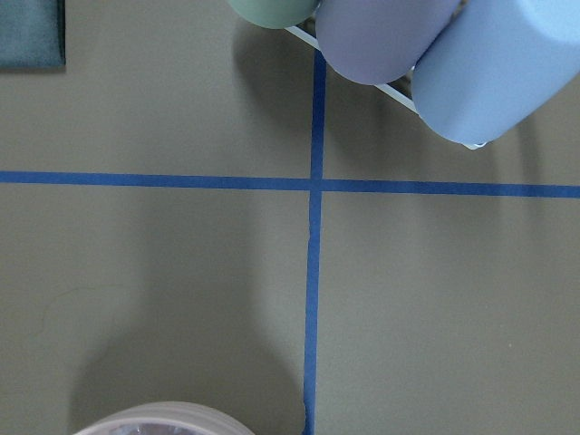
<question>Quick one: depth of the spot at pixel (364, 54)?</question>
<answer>0.257 m.</answer>
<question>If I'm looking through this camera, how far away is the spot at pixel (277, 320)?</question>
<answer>0.350 m.</answer>
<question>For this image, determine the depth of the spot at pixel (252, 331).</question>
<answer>0.350 m.</answer>
